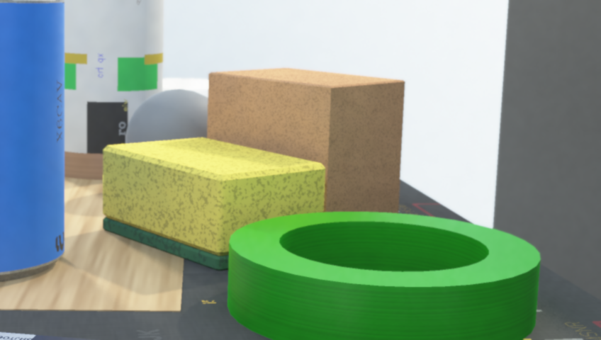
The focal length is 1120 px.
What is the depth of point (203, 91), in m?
1.608
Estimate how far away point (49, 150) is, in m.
0.428
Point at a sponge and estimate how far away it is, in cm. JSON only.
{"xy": [202, 193], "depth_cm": 45.2}
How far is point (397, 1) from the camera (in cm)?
351.9
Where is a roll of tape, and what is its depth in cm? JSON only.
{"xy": [378, 299], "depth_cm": 35.1}
